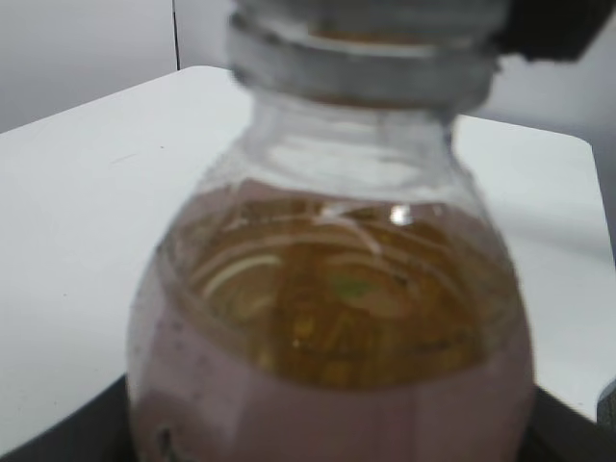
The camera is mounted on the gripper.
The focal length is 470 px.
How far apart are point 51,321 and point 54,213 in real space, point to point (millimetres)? About 125 millimetres.
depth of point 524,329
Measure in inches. About 11.7 inches.
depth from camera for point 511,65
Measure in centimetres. About 59.4 centimetres.
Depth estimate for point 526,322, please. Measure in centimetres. About 30.1 centimetres.
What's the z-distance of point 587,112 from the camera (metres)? About 0.582 metres.
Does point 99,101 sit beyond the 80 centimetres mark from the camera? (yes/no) No.
